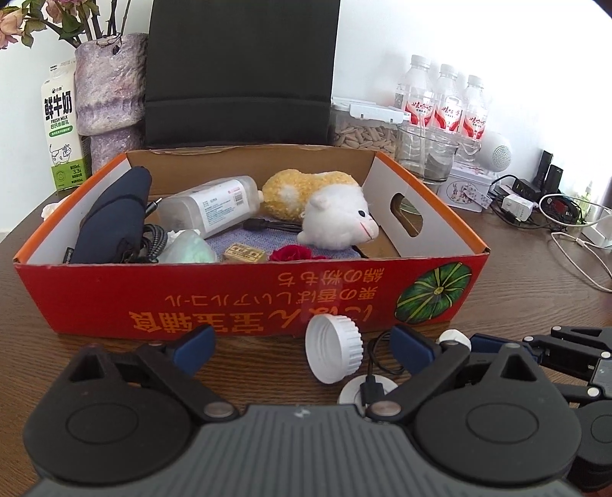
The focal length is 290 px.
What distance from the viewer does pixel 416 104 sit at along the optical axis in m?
0.38

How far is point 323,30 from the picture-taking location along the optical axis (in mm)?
270

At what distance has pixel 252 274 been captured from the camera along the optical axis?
5.64 inches

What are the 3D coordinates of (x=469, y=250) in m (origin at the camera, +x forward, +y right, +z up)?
(0.186, 0.123, 0.004)

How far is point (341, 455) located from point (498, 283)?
0.30 metres

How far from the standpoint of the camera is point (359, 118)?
34.0 centimetres

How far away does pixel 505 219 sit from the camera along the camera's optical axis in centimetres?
38.6

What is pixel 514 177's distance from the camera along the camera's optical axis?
1.525 feet

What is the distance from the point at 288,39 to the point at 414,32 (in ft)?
0.83

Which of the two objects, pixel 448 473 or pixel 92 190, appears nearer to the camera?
pixel 448 473

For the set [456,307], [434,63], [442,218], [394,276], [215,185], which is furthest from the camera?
[434,63]

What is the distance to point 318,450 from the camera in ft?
0.15

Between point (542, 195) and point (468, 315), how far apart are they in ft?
1.72

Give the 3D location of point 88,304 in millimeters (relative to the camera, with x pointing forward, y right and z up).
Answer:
(140, -135, -30)

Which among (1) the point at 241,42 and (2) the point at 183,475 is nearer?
(2) the point at 183,475

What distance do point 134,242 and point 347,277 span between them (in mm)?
130

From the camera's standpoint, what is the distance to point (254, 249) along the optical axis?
242 millimetres

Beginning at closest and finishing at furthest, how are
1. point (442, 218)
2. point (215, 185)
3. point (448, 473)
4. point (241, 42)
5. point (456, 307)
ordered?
point (448, 473) < point (456, 307) < point (442, 218) < point (215, 185) < point (241, 42)

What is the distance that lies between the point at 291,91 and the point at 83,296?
12.68 inches

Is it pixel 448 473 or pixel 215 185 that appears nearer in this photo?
pixel 448 473

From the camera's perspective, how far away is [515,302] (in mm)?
234

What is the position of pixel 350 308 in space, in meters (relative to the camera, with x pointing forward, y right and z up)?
(0.174, 0.030, -0.032)

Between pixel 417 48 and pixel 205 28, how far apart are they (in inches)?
13.86
